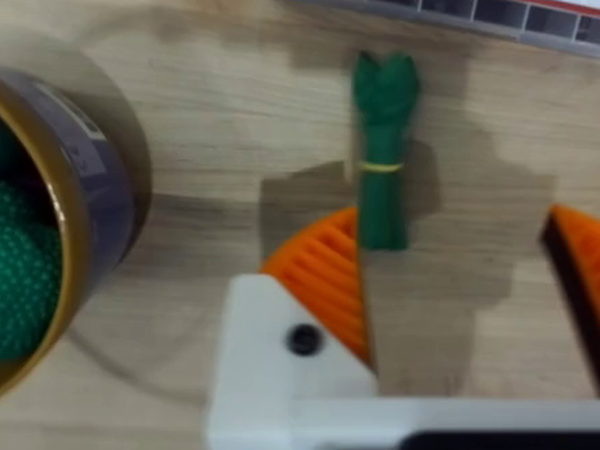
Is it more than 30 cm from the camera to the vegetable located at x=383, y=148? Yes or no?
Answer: no
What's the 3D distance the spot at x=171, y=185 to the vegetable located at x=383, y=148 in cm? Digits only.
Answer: 10.4
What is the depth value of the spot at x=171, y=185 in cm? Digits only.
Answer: 24.6
